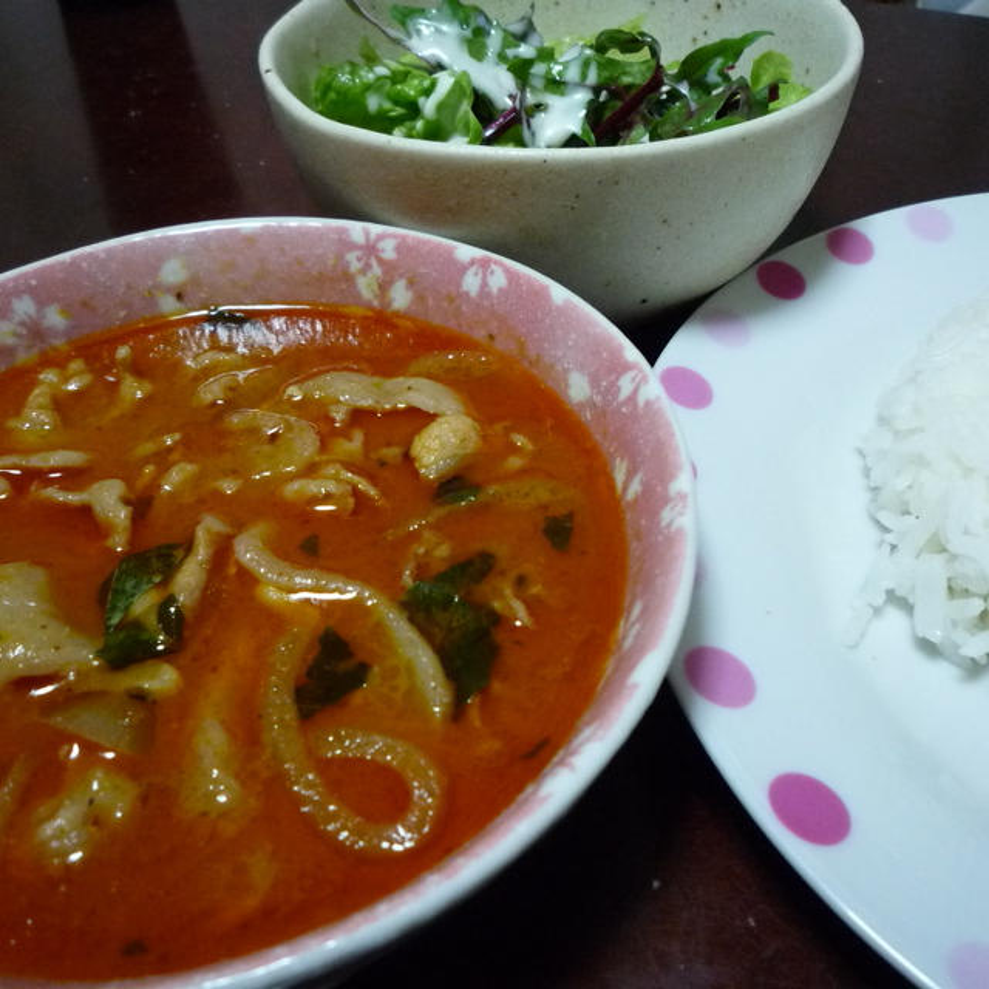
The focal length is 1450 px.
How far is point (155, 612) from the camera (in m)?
0.290
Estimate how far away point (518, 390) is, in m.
0.338
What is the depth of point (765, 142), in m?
0.346
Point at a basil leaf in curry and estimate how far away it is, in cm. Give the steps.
Position in the image: (458, 623)
Opposite edges: (447, 569), (470, 697)
Size in pixels = √((470 - 447)² + (697 - 569)²) = 130 px
True size ≈ 2.6 cm
Depth = focal length × true size / size in pixels = 1450 × 2.6 / 130 = 29.0 cm
